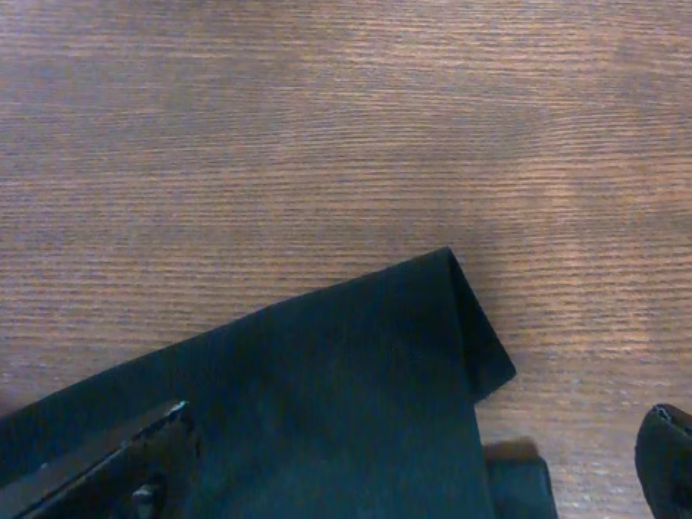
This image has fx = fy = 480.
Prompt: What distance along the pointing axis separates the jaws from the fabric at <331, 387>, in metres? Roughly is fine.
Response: 0.04 m

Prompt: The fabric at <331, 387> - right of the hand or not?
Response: No

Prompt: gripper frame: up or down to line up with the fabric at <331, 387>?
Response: Down

